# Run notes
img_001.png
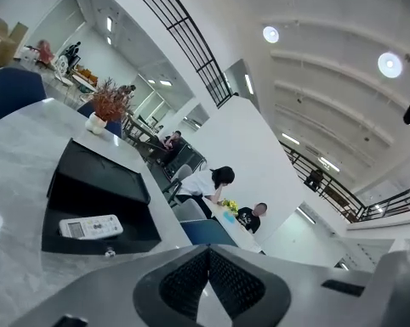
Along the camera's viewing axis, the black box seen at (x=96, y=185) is 0.2 m out.
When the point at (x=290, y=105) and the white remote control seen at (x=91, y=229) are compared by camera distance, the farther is the point at (x=290, y=105).
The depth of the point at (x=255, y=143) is 3.0 m.
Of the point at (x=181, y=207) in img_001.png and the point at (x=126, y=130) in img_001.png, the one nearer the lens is the point at (x=181, y=207) in img_001.png.
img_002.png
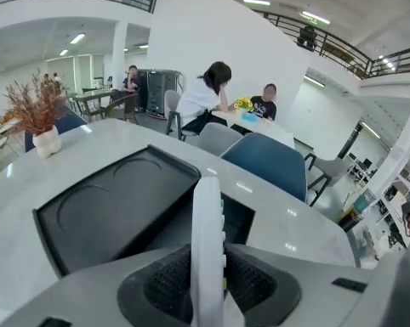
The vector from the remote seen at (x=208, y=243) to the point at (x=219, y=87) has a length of 1.3 m.
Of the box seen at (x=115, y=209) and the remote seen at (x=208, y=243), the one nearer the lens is the remote.
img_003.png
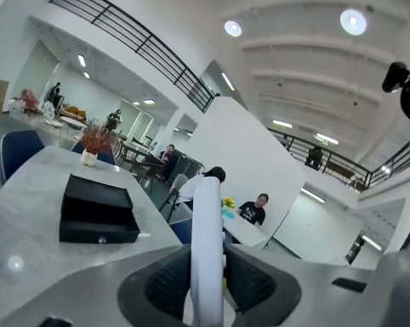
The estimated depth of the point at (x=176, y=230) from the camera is 0.7 m.
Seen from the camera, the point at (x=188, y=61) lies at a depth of 3.6 m.
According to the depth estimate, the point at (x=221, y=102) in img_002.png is 1.1 m from the camera.
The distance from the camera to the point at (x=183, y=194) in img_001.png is 1.5 m.
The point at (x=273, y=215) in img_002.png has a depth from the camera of 0.3 m.
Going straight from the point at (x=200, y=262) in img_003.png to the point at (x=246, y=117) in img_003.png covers 3.7 m.
